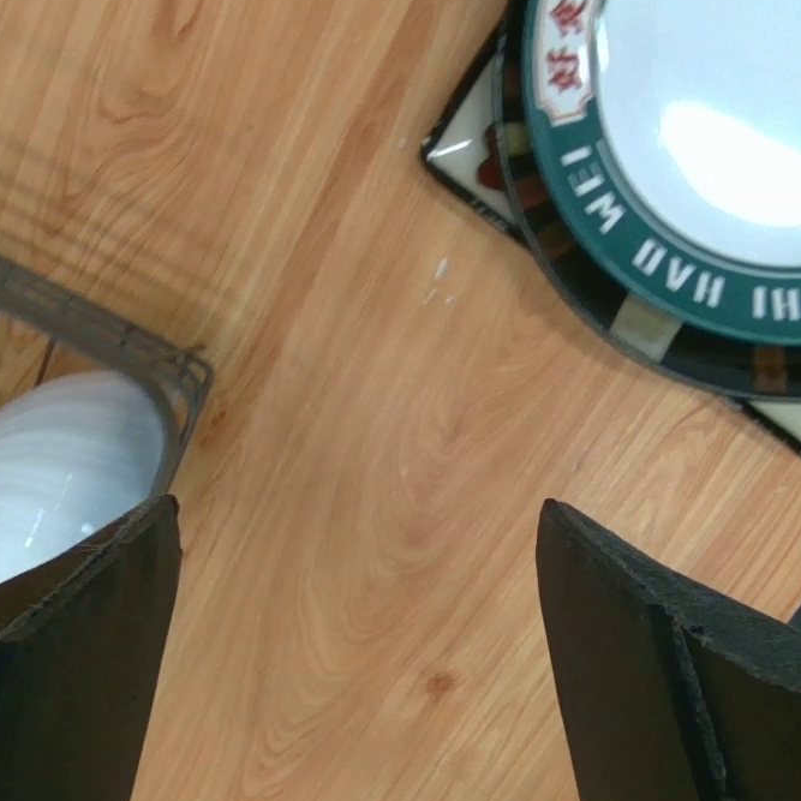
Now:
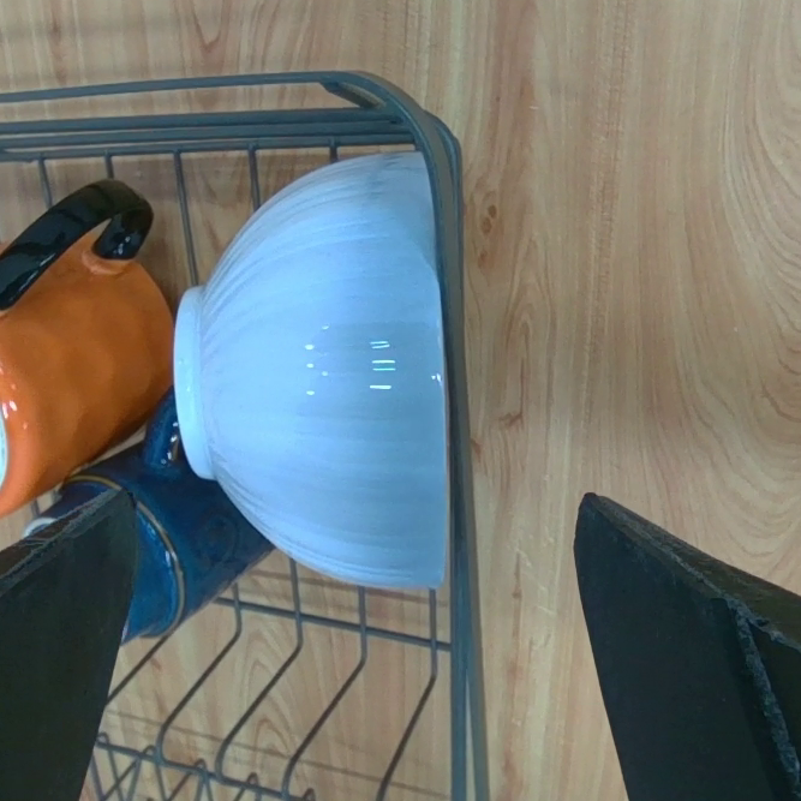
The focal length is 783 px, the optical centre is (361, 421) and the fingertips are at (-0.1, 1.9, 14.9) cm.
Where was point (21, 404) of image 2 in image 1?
out of view
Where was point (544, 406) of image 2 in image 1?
[206, 554]
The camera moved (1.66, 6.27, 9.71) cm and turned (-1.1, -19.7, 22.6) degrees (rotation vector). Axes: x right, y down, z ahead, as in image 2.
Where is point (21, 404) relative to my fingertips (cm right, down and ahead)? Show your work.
In image 1: out of view, so can't triangulate
Estimated depth ≈ 23.5 cm
Right of the camera = (x - centre x) · depth / focal length = (21 - 361) · 23.5 / 783 = -10.2 cm
Down from the camera = (y - centre y) · depth / focal length = (404 - 421) · 23.5 / 783 = -0.5 cm
From the fingertips = (right, down, depth) - fingertips = (-10.2, -0.5, 23.5) - (-0.1, 1.9, 14.9) = (-10.1, -2.4, 8.6) cm
Between the fingers? no
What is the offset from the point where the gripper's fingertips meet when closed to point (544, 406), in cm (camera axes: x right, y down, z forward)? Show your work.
In image 1: (206, 554)
Lens distortion: small
Corrected for the turn = (206, 554) rotated by (1.1, 19.7, -22.6) degrees = (532, 536)
Disparity in y = 536 - 406 = 130 px
Pixels from centre = 536 - 421 = 115 px
Depth = (focal length · move down - pixels from centre · move ahead) / disparity = (783 · 6.27 - 115 · 9.71) / 130 = (4909.41 - 1116.65) / 130 = 3792.76 / 130 = 29.2 cm
Right of the camera = (x - centre x) · depth / focal length = (544 - 361) · 29.2 / 783 = 6.8 cm
Down from the camera = (y - centre y) · depth / focal length = (406 - 421) · 29.2 / 783 = -0.6 cm
From the fingertips = (right, down, depth) - fingertips = (6.8, -0.6, 29.2) - (-0.1, 1.9, 14.9) = (6.9, -2.5, 14.3) cm
Between the fingers? no
